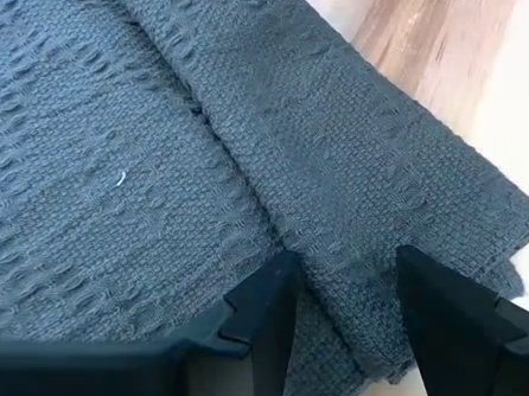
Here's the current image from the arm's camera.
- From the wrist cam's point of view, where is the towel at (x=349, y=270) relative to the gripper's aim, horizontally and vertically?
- 0.1 cm to the left and 0.1 cm down
